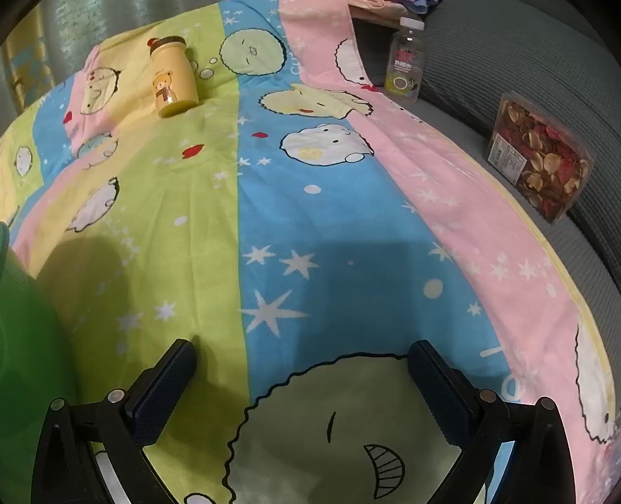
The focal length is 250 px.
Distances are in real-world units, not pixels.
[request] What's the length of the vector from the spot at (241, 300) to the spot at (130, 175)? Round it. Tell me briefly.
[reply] It comes to 19 centimeters.
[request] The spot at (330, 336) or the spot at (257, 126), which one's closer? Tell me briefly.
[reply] Going with the spot at (330, 336).
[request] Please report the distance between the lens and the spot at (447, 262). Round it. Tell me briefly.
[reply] Maybe 13 centimeters.
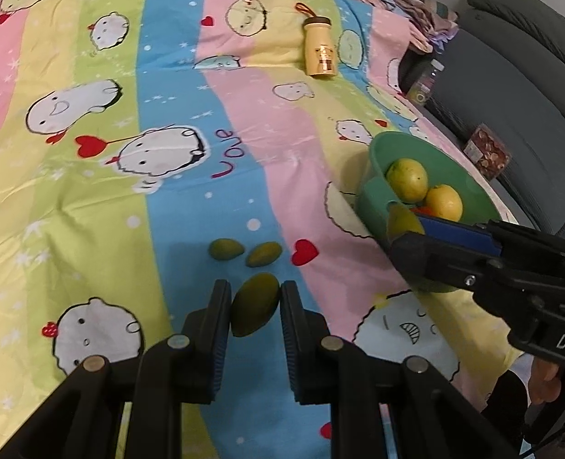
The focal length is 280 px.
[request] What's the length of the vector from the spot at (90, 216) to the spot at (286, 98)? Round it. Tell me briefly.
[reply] It comes to 36 centimeters.
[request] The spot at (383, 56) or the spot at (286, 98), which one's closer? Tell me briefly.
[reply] Going with the spot at (286, 98).
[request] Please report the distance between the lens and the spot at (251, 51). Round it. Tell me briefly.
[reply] Maybe 50 centimeters.
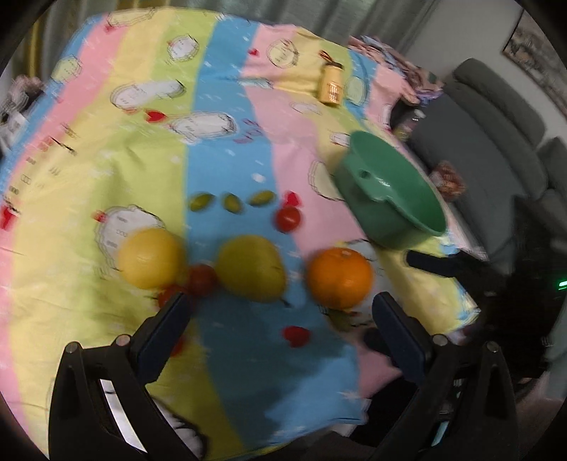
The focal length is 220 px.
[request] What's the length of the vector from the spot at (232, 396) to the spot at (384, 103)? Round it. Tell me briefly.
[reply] It comes to 93 centimeters.
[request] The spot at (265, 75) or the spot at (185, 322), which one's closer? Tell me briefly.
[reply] Going with the spot at (185, 322).
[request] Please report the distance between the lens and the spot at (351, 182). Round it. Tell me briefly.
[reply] Maybe 24 centimeters.
